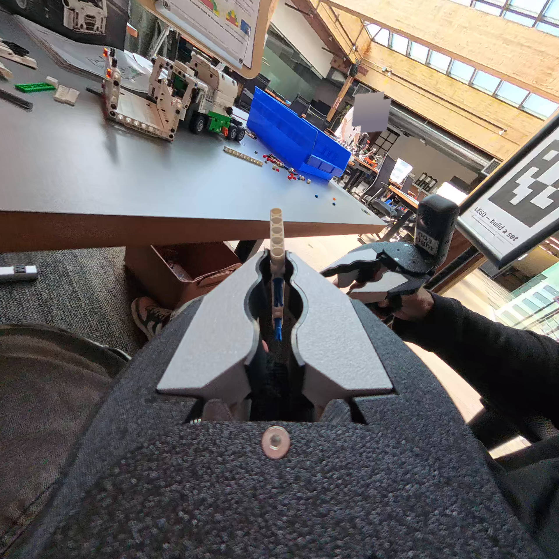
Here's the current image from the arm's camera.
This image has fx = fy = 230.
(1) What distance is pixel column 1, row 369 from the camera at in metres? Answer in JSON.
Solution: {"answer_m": 0.220}
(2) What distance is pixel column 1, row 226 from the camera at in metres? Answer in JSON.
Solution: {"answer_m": 0.135}
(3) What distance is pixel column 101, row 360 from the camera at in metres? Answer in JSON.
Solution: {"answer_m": 0.289}
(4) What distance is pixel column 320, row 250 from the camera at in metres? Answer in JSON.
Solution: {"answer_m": 2.328}
